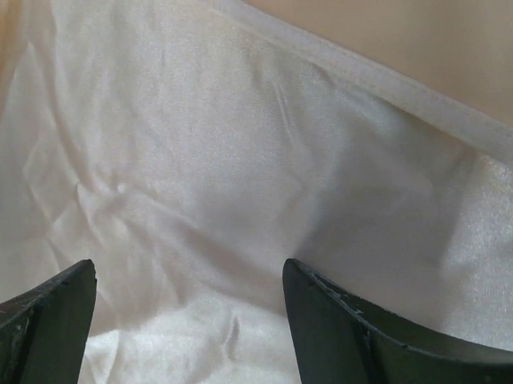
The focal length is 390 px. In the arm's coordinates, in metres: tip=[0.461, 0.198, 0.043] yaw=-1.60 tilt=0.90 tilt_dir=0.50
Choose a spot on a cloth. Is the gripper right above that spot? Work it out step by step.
Cloth: at (193, 159)
Going straight down, the gripper lands at: (218, 256)
Offset right in the picture: about -0.011 m
Offset up in the picture: about 0.043 m
Picture right, in the arm's axes = (cos(yaw), sin(yaw)) = (cos(-1.60), sin(-1.60)) = (-0.029, -1.000)
Picture up, in the arm's axes = (-sin(yaw), cos(yaw)) = (1.000, -0.029)
Move = offset right * picture right + offset up * picture up = -0.011 * (-0.029, -1.000) + 0.043 * (1.000, -0.029) = (0.043, 0.010) m
Goal = tip + move = (0.461, 0.198) + (0.043, 0.010) = (0.504, 0.208) m
Length of the move = sqrt(0.043^2 + 0.010^2) = 0.044 m
Lined up (within 0.02 m)? 0.044 >= 0.02, so no
